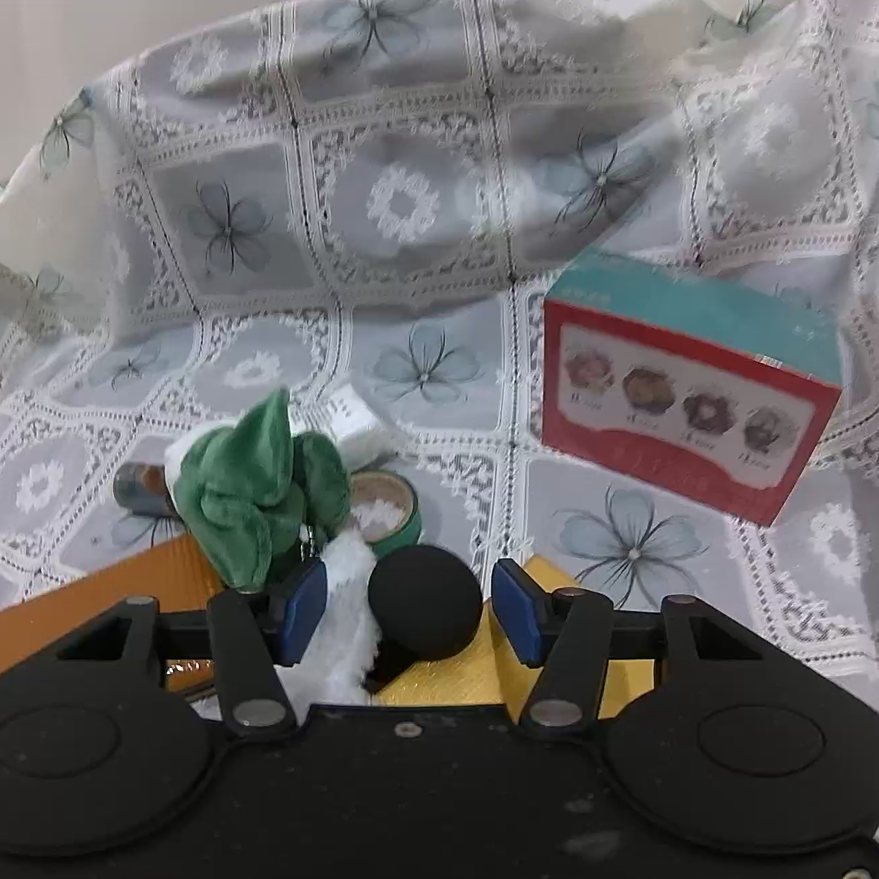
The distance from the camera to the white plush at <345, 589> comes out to 16.2 centimeters.
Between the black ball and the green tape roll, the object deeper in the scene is the green tape roll.
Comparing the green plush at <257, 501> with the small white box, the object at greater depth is the small white box.
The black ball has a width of 3.7 centimeters.
